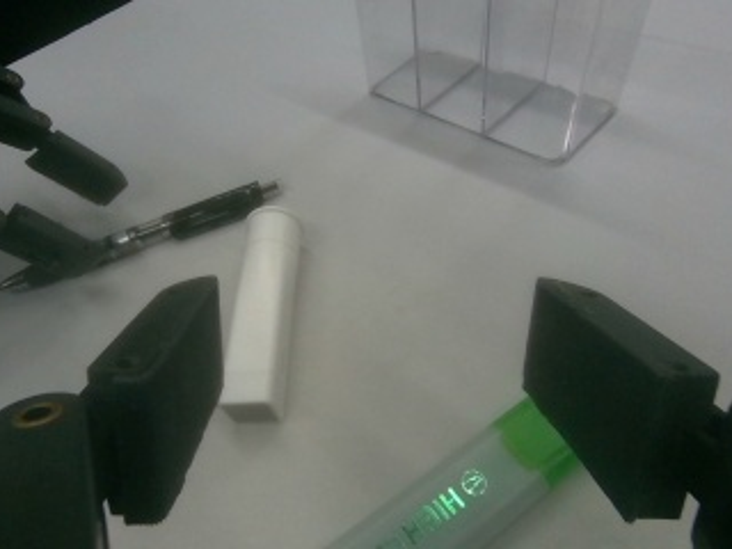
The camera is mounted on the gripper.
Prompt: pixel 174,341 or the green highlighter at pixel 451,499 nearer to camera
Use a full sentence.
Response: In this photo, of pixel 174,341 and the green highlighter at pixel 451,499, the one closer to the camera is pixel 174,341.

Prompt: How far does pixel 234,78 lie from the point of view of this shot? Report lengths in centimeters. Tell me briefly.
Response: The camera is separated from pixel 234,78 by 33.7 centimeters.

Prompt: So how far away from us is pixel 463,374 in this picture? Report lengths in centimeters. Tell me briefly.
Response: In camera coordinates, pixel 463,374 has a depth of 18.4 centimeters.

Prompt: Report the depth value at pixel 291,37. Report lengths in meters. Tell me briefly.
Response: From the lens, pixel 291,37 is about 0.363 meters away.

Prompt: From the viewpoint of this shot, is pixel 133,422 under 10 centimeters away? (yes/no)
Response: Yes.

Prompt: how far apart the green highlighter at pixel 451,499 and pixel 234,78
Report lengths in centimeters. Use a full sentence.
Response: A straight line from the green highlighter at pixel 451,499 to pixel 234,78 would be 30.1 centimeters long.

